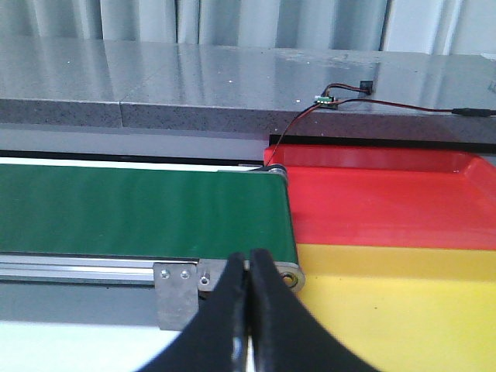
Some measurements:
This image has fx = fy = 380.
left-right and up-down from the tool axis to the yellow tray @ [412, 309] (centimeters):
14 to the right and 16 down
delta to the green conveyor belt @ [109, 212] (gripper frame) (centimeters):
13 to the left, 8 down and 21 forward
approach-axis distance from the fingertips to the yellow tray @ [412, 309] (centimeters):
18
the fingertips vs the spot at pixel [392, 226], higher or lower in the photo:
lower
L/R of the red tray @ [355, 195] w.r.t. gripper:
right
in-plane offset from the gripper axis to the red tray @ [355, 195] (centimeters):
14 to the right and 14 down
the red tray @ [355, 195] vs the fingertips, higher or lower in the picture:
higher
